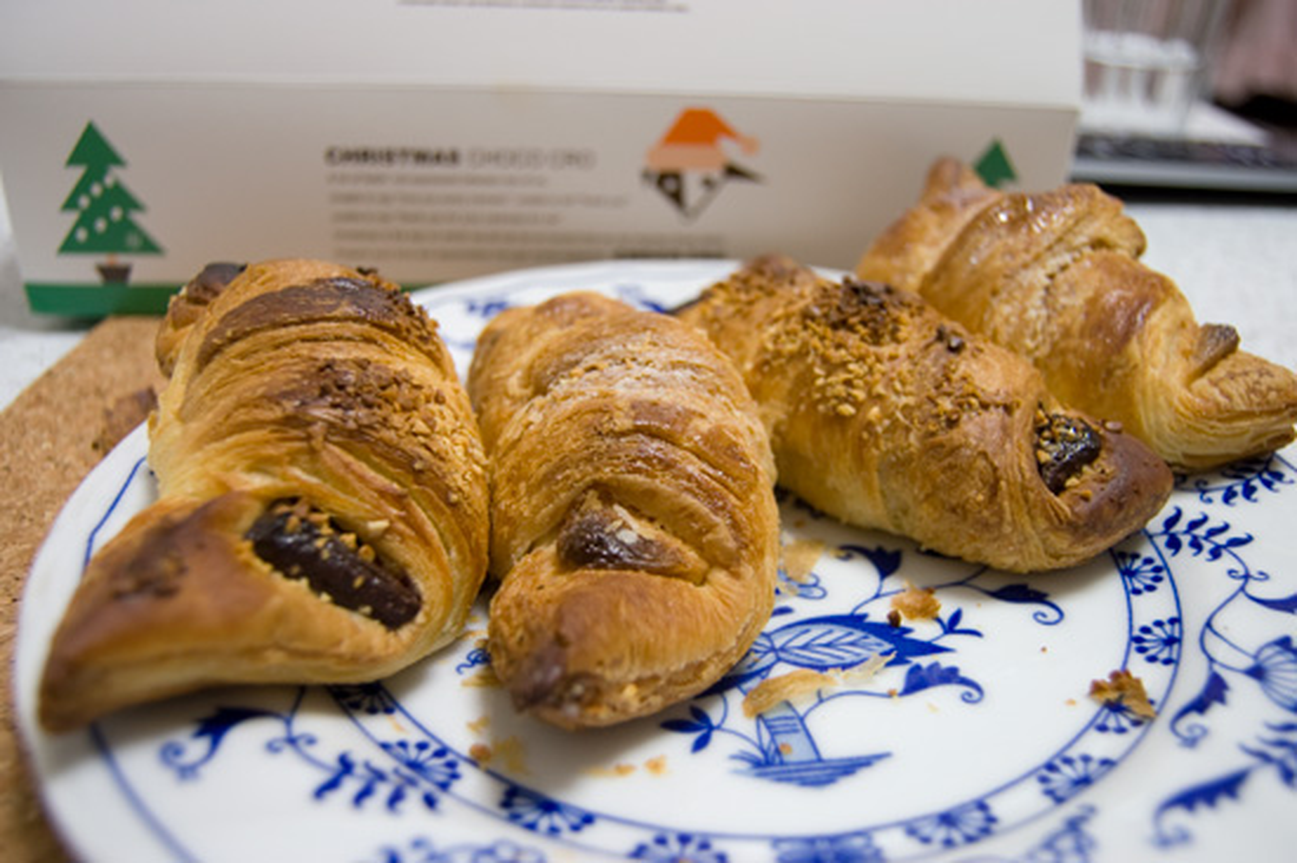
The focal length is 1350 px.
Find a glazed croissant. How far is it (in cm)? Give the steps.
Location: (925, 423)
Opposite edges: (699, 300), (1128, 531)
Apparent span = √((1128 - 699)² + (531 - 300)²) = 487 px
Physical span ≈ 10.5 cm
Depth = focal length × physical span / apparent span = 1350 × 10.5 / 487 = 29.1 cm
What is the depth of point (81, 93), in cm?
35.4
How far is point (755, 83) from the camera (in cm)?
37.6
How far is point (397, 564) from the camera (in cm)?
25.0
